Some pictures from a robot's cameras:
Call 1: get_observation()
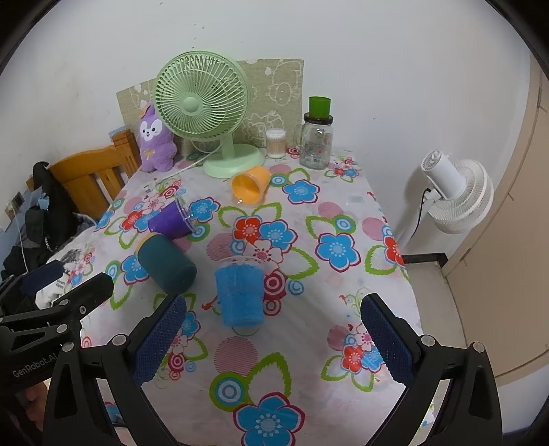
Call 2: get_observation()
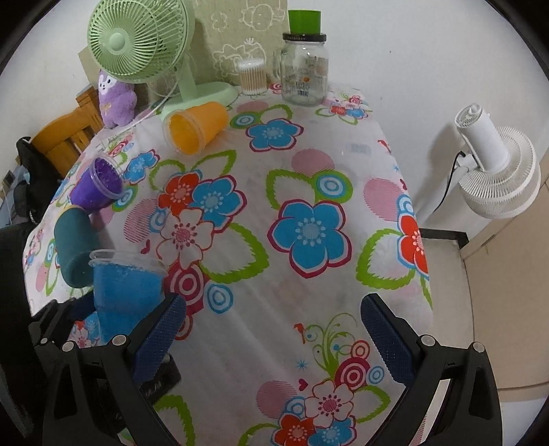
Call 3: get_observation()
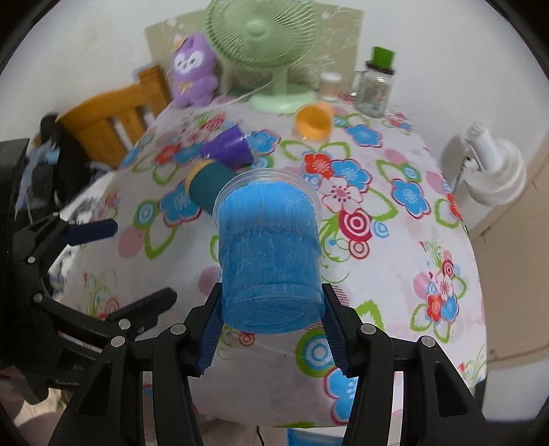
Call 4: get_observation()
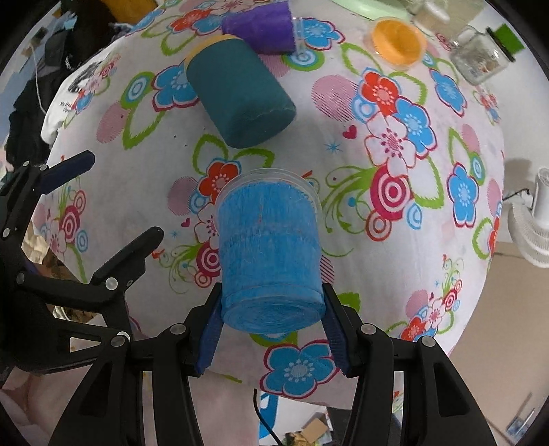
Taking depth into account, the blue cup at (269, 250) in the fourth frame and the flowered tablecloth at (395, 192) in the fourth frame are 163 millimeters apart.
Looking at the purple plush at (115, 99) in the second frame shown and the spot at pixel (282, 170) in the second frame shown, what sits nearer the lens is the spot at pixel (282, 170) in the second frame shown.
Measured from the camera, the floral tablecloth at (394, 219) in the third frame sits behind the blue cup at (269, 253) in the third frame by 182 millimeters.
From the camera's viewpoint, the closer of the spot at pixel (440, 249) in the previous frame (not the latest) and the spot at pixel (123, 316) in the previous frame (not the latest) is the spot at pixel (123, 316) in the previous frame (not the latest).
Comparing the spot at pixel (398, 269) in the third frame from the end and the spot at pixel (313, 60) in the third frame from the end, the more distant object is the spot at pixel (313, 60) in the third frame from the end.
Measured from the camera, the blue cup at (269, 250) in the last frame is 95 millimeters away.
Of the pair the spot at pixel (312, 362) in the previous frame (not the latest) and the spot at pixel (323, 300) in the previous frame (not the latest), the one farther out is the spot at pixel (312, 362) in the previous frame (not the latest).
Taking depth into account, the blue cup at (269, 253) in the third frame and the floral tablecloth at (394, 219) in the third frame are 259 millimeters apart.
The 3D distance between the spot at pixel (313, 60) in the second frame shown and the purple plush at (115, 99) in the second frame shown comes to 463 millimeters.
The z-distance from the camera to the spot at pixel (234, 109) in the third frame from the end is 341 millimeters.
